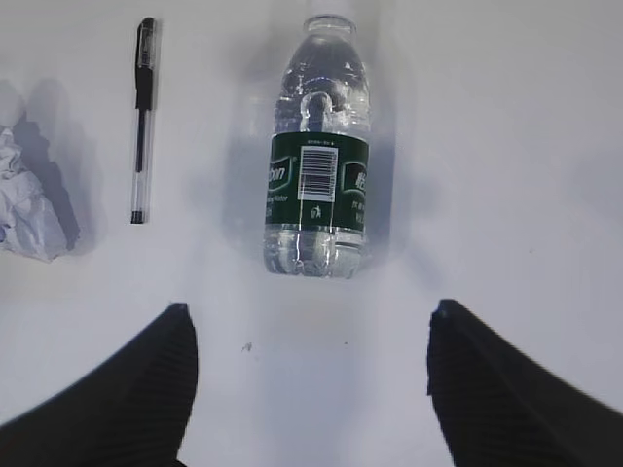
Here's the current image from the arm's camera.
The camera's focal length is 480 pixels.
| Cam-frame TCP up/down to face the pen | up |
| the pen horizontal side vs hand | left |
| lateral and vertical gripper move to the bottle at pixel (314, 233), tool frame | right: 0.006 m and down: 0.046 m |
